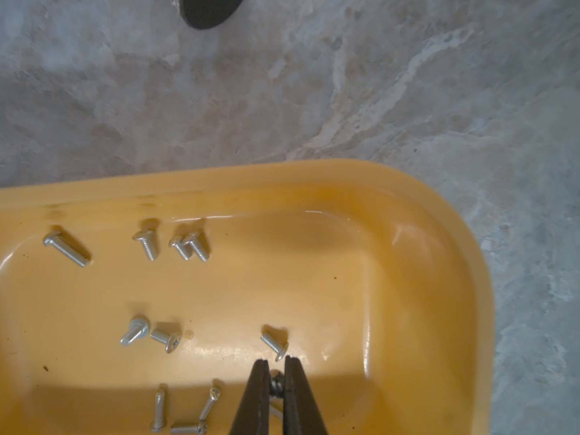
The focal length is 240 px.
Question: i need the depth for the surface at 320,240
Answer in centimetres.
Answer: 13.8 centimetres

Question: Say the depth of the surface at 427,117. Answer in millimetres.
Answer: 136 millimetres

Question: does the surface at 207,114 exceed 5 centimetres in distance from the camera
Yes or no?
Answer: yes

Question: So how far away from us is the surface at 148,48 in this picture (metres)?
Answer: 0.127 metres

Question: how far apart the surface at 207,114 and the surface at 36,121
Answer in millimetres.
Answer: 97 millimetres

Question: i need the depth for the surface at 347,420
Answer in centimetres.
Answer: 14.9 centimetres

